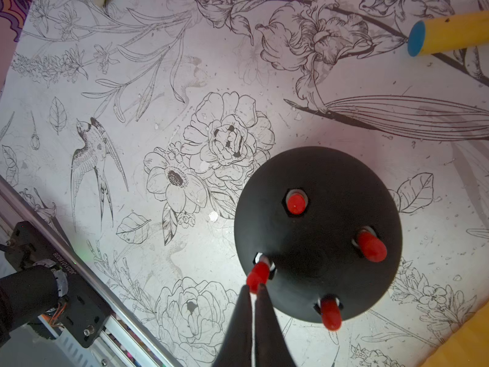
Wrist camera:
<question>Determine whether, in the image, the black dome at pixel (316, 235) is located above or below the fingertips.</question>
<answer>above</answer>
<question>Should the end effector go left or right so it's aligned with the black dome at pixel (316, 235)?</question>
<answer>right</answer>
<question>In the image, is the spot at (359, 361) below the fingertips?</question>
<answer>yes</answer>
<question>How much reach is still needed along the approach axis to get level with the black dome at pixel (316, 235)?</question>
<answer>about 2.2 cm</answer>
